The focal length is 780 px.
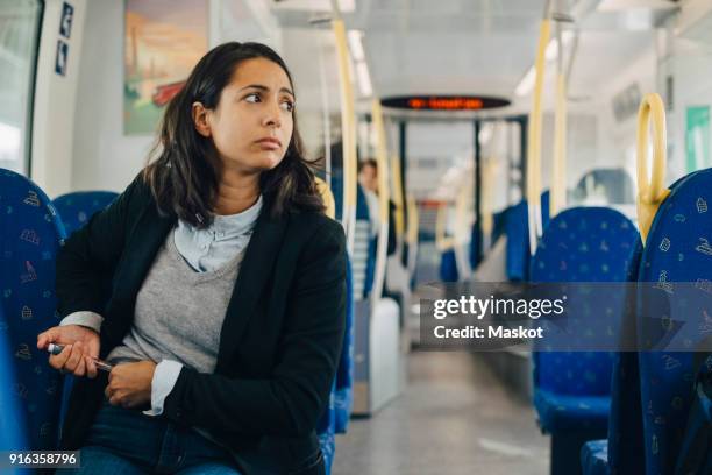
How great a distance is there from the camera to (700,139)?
348 cm

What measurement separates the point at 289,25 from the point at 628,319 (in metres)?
3.83

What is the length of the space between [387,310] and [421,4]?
2229mm

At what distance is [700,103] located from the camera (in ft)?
11.4

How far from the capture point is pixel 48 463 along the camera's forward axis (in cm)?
135

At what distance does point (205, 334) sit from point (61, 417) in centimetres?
42

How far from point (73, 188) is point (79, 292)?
2276 mm

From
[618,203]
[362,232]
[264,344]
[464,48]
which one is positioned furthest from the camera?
[464,48]

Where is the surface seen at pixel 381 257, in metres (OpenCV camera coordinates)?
(0.16, 0.13, 4.98)

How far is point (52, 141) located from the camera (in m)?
3.41

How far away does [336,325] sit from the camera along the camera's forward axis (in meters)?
1.36

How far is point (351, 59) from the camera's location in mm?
7570

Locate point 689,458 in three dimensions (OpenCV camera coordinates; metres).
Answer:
(0.53, 0.35, 1.23)

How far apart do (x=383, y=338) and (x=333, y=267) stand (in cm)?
362

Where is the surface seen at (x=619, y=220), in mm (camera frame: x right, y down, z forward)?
(896, -57, 2639)

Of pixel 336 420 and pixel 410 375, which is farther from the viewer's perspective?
pixel 410 375

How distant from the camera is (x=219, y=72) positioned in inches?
55.4

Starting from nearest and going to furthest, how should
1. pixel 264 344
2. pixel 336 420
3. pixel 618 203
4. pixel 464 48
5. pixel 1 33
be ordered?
pixel 264 344 → pixel 336 420 → pixel 1 33 → pixel 618 203 → pixel 464 48

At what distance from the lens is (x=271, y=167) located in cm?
141

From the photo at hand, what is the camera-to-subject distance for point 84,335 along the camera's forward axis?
1.38 metres

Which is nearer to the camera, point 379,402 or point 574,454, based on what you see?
point 574,454

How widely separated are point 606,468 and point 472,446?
220cm

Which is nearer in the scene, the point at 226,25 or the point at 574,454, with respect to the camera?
the point at 574,454
